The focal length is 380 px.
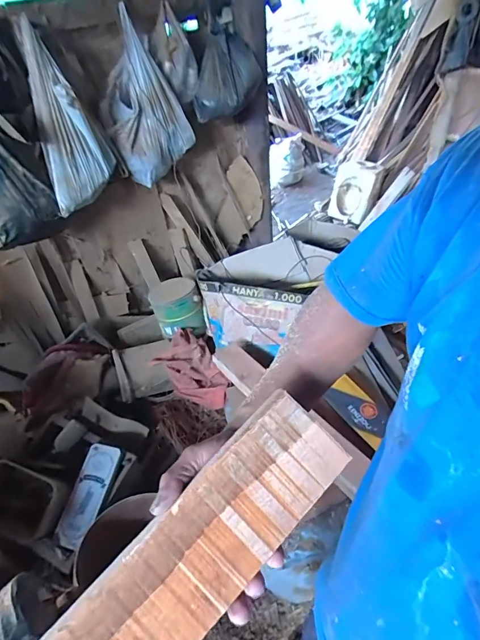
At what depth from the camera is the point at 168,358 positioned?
1315mm

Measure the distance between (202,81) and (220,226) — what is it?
1.947ft

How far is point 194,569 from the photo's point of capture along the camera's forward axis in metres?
0.302

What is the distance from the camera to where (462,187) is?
24.2 cm

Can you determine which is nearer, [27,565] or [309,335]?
[309,335]

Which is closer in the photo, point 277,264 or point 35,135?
point 35,135

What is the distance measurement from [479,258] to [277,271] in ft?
4.098

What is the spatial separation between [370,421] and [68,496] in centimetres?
88.1

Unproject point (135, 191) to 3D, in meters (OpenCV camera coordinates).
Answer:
(-0.360, -0.444, 1.314)

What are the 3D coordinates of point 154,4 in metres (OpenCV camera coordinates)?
(-0.237, -0.874, 1.056)

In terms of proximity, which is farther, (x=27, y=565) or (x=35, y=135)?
(x=27, y=565)

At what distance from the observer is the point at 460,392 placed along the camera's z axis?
0.203 meters

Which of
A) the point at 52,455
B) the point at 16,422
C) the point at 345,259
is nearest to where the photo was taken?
the point at 345,259

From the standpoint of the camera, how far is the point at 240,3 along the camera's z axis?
3.631ft

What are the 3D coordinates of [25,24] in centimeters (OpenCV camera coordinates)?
(-58.1, -80.0, 102.9)

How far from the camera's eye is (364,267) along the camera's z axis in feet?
1.226

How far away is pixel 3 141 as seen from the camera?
100.5 centimetres

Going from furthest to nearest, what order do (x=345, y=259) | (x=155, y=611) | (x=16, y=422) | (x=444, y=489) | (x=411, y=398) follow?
(x=16, y=422)
(x=345, y=259)
(x=155, y=611)
(x=411, y=398)
(x=444, y=489)

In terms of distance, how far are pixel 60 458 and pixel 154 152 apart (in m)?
0.983

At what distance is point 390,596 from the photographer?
23.1 cm

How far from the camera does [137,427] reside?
1252 mm

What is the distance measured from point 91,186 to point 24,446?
2.817 ft

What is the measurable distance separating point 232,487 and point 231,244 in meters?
1.476
